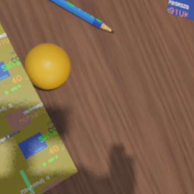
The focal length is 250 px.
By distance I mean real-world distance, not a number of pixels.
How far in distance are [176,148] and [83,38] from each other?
6.19 inches

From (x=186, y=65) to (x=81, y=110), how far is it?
13.6 cm

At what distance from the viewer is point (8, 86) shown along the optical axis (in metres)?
0.21

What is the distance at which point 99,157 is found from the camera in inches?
10.30

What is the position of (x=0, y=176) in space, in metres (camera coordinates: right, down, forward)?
(-0.077, 0.064, 0.202)

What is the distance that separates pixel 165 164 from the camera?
0.922 ft

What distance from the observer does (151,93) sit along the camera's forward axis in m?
0.28

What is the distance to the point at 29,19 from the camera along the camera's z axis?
0.838 ft

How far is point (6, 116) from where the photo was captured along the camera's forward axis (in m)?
0.21

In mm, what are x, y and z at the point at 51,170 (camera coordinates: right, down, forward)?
(-38, 61, 213)

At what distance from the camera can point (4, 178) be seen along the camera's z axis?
7.97 inches

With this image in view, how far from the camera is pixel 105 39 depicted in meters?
0.28

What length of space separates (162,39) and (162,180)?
155 millimetres

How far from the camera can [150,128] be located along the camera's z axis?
280 millimetres

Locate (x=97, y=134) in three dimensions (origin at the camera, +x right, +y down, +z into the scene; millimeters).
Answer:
(1, 38, 263)
